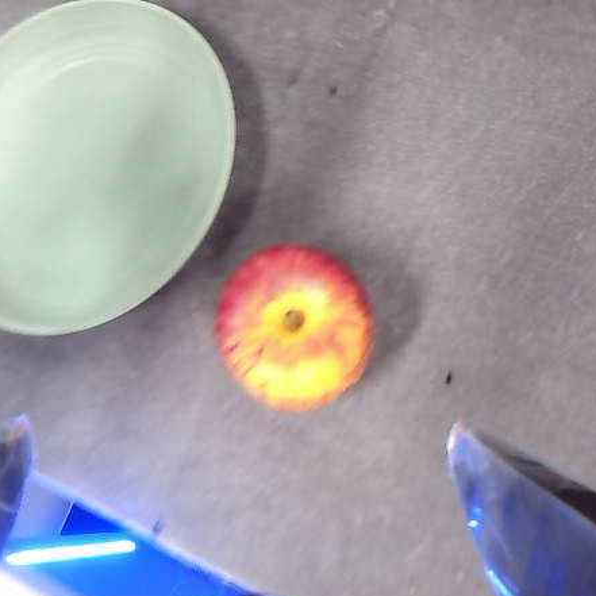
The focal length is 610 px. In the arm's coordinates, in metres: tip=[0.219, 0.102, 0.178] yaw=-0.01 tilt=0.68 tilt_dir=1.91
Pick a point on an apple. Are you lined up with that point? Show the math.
Apple: pixel (296, 327)
Where the gripper would land if lowered straight down: (336, 465)
Offset right in the image: about -0.008 m
Offset up in the image: about 0.054 m
Image right, in the arm's axes = (cos(yaw), sin(yaw)) = (cos(-0.01), sin(-0.01)) = (1.000, -0.010)
Image up, in the arm's axes = (-sin(yaw), cos(yaw)) = (0.010, 1.000)
Move = offset right * image right + offset up * image up = -0.008 * (1.000, -0.010) + 0.054 * (0.010, 1.000) = (-0.007, 0.054) m
Goal = tip + move = (0.219, 0.102) + (-0.007, 0.054) = (0.212, 0.156) m
Distance to move = sqrt((-0.007)^2 + 0.054^2) = 0.054 m
Lined up (within 0.02 m)? 0.054 >= 0.02, so no
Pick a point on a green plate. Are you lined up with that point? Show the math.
Green plate: pixel (77, 162)
Where the gripper would land if lowered straight down: (336, 465)
Offset right in the image: about -0.152 m
Offset up in the image: about 0.179 m
Image right, in the arm's axes = (cos(yaw), sin(yaw)) = (cos(-0.01), sin(-0.01)) = (1.000, -0.010)
Image up, in the arm's axes = (-sin(yaw), cos(yaw)) = (0.010, 1.000)
Move = offset right * image right + offset up * image up = -0.152 * (1.000, -0.010) + 0.179 * (0.010, 1.000) = (-0.150, 0.181) m
Goal = tip + move = (0.219, 0.102) + (-0.150, 0.181) = (0.069, 0.283) m
Distance to move = sqrt((-0.150)^2 + 0.181^2) = 0.235 m
Lined up (within 0.02 m)? 0.235 >= 0.02, so no
